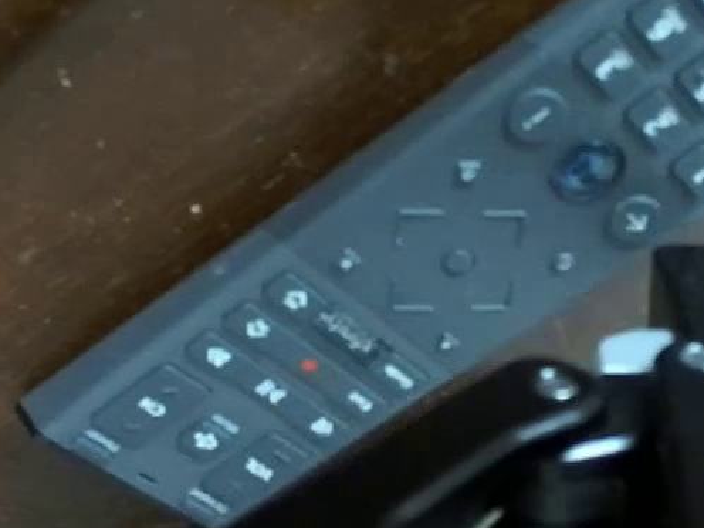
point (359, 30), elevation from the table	0 centimeters
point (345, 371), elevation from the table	2 centimeters
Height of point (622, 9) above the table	2 centimeters
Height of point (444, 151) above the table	2 centimeters
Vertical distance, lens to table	16 centimeters
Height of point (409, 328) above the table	2 centimeters
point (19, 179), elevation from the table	0 centimeters
